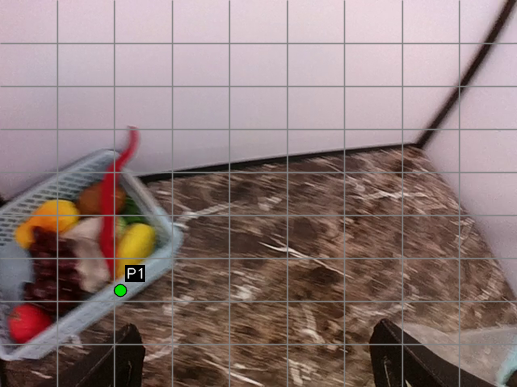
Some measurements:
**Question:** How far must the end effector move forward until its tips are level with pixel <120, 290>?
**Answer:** It's 18 centimeters.

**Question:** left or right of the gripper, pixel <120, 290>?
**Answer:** That's left.

